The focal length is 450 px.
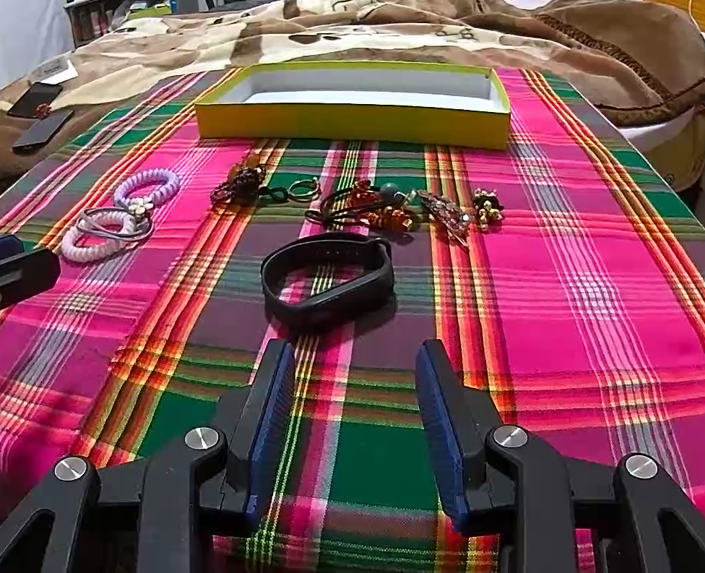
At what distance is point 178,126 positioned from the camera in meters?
0.419

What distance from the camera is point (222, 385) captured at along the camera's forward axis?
0.180 m

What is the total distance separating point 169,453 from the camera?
75 millimetres

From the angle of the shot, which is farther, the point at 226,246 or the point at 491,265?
the point at 226,246

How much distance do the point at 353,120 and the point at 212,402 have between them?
0.261 meters

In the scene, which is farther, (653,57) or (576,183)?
(653,57)

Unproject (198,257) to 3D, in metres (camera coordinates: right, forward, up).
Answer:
(-0.090, 0.248, 0.016)

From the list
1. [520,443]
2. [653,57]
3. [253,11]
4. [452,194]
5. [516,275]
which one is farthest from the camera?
[253,11]

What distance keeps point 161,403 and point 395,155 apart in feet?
0.827

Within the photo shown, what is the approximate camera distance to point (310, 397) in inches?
6.88

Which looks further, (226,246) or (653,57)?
(653,57)

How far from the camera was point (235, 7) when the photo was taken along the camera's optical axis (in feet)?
6.519

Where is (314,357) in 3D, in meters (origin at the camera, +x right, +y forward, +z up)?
(-0.016, 0.191, -0.031)

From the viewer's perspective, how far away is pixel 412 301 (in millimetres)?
215

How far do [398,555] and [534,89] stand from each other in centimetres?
52.2

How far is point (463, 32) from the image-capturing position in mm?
988

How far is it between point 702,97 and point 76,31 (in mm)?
2948

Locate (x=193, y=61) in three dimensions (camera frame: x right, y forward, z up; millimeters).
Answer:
(-353, 844, 489)

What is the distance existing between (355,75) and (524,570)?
0.495 meters

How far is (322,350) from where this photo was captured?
194mm

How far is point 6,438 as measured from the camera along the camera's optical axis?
5.86 inches

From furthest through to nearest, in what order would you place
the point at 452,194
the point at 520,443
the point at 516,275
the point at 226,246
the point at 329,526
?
the point at 452,194 → the point at 226,246 → the point at 516,275 → the point at 329,526 → the point at 520,443

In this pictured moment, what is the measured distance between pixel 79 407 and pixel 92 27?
2826mm
